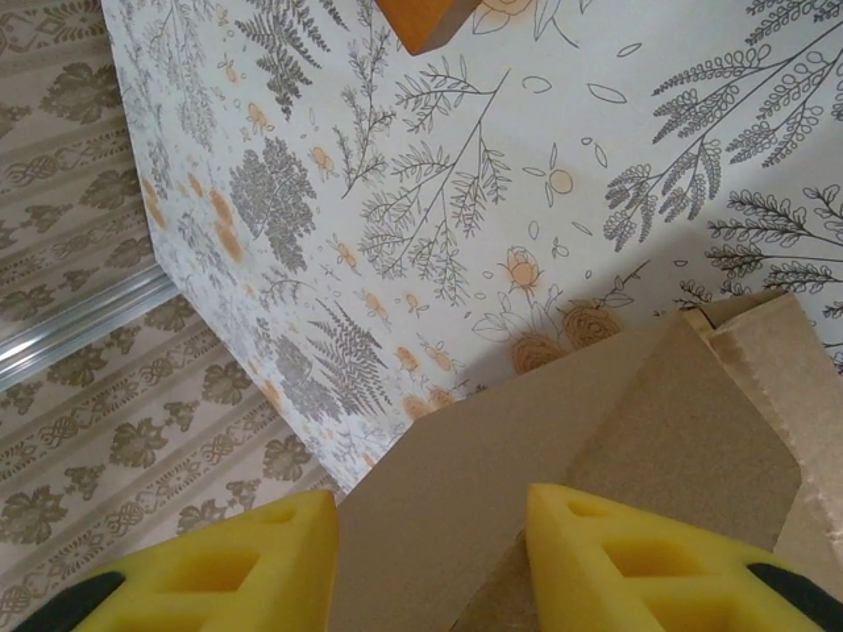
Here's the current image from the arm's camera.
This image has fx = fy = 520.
- gripper lateral delta to the box at (694,418): Right 64 mm
- the box at (694,418) along-axis offset from the fingertips: 31 mm
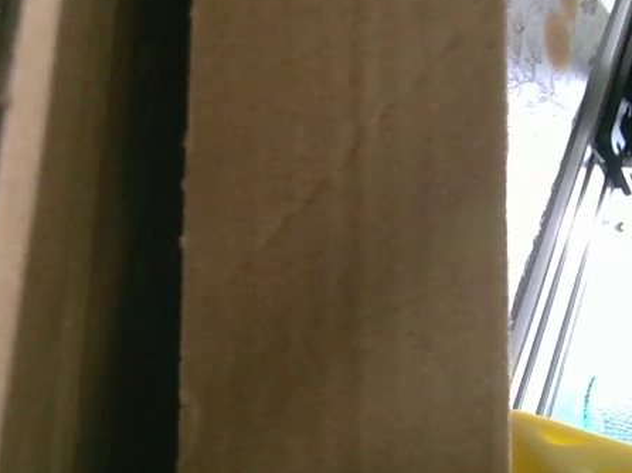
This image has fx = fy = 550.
- gripper lateral delta to the box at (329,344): Right 3 mm
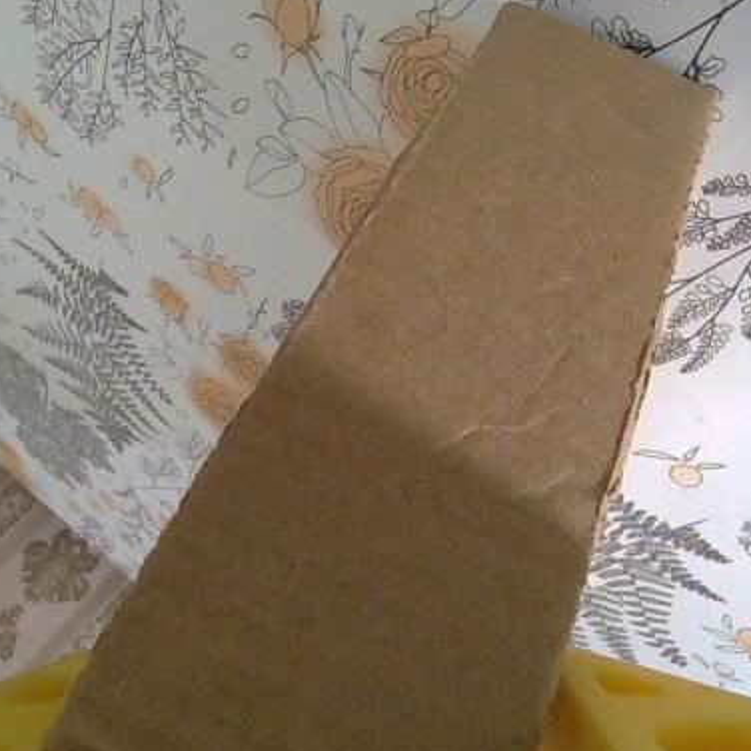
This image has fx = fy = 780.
- gripper lateral delta to the cardboard at (316,688): Left 2 mm
